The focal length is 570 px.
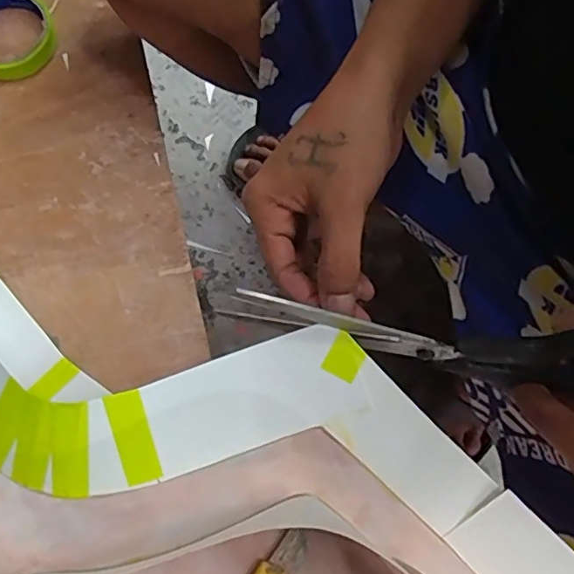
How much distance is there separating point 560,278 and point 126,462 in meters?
0.271

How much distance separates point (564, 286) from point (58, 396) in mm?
352

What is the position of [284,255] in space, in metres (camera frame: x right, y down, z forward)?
(-0.002, -0.018, 0.312)

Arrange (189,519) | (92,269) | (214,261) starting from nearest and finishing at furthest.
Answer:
(189,519) < (92,269) < (214,261)

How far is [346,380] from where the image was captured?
11.93 inches

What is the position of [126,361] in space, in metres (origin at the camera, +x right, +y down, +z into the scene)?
(-0.125, 0.057, 0.435)

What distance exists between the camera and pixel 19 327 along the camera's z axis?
1.406 feet

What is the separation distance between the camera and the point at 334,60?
0.401 m

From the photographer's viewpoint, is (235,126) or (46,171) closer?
(46,171)

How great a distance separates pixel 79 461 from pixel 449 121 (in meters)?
0.299

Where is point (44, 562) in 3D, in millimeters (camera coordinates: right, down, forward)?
(-116, 131, 273)

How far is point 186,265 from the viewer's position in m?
0.460

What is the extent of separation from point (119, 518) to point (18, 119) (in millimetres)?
366

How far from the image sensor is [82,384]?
0.425 metres

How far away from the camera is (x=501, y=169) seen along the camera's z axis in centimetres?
36.9

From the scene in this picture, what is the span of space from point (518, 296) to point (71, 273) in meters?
0.331

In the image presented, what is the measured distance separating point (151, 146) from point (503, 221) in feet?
0.955

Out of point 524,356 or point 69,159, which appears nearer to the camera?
point 524,356

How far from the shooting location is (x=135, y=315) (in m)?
0.444

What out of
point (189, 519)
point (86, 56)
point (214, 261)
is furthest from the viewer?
point (214, 261)

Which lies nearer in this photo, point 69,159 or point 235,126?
point 69,159

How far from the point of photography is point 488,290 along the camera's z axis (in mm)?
398

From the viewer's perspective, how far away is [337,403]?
30.2cm
